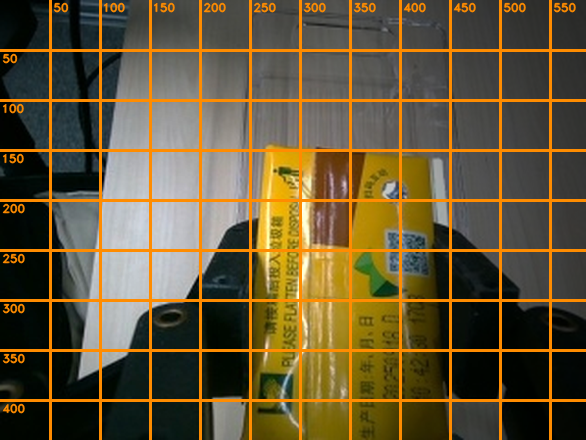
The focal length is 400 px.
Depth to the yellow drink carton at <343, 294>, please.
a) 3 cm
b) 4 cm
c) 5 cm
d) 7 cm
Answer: d
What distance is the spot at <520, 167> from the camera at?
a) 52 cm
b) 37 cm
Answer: b
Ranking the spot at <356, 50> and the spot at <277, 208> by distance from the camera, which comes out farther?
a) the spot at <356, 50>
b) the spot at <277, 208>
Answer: a
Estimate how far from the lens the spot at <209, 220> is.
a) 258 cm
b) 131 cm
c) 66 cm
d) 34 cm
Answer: d
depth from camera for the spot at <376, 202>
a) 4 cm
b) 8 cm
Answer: b
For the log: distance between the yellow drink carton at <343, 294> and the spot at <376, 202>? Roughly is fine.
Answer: 2 cm
